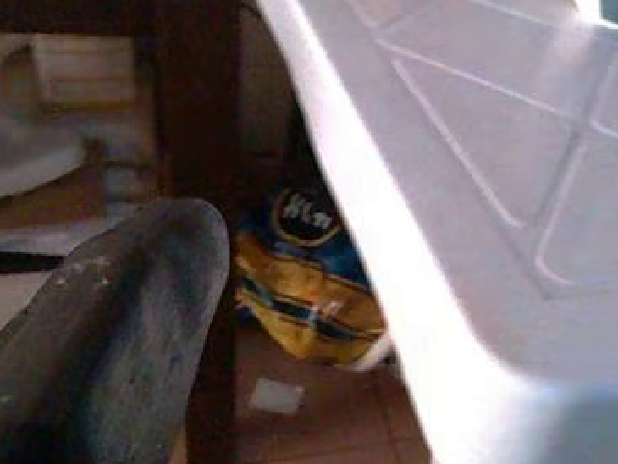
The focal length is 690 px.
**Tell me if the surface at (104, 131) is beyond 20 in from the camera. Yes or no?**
yes

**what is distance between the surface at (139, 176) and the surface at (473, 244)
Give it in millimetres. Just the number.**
834

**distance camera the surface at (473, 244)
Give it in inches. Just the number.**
7.5

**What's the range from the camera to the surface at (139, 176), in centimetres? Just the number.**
97.4

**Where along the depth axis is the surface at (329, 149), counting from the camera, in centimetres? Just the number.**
26.7

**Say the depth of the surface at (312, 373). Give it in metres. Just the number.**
1.006

